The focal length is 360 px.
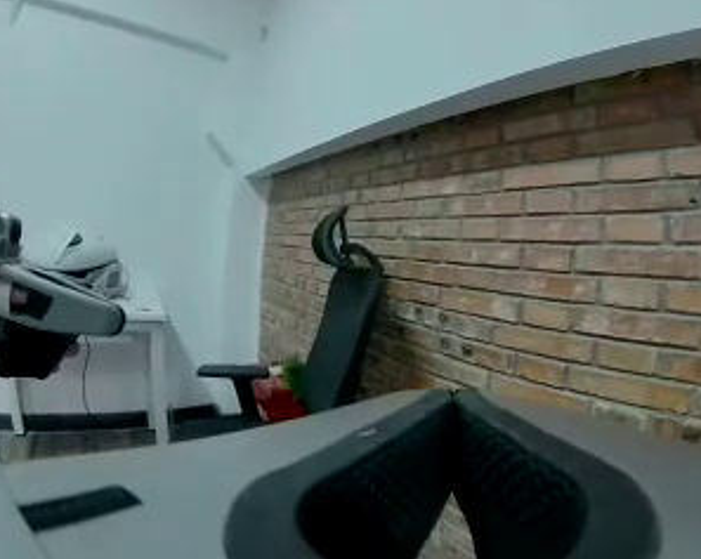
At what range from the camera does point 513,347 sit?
2.406 ft

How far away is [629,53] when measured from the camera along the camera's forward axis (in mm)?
383

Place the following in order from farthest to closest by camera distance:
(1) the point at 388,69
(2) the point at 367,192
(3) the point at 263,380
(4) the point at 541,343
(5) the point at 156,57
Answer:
(5) the point at 156,57 > (3) the point at 263,380 > (2) the point at 367,192 > (1) the point at 388,69 > (4) the point at 541,343

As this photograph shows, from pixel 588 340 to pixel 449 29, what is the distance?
0.767 metres

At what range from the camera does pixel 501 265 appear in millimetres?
758

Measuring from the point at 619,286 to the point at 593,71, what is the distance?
0.410 metres

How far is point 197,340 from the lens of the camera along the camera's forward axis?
2.097 meters

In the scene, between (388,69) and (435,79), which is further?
(388,69)

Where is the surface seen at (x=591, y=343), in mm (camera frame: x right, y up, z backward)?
(443, -139, -579)

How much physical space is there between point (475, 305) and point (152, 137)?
1.909 metres

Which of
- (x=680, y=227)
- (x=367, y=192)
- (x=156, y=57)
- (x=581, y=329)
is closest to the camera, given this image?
(x=680, y=227)

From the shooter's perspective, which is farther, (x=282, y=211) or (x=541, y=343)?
(x=282, y=211)

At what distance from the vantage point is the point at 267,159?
1676mm

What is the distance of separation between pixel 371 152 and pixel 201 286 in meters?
1.349

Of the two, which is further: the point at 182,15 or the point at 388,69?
the point at 182,15

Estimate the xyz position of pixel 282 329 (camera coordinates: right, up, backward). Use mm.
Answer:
(-342, -247, -1861)

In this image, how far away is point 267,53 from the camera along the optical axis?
188.8 cm

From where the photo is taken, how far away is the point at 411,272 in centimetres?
102.1

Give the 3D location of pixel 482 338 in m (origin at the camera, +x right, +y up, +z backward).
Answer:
(0.303, -0.147, -0.807)

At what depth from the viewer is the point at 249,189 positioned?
210.9 centimetres

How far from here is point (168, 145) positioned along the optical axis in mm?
1896

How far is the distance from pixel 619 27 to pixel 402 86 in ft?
1.853

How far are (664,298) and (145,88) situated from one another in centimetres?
239.2
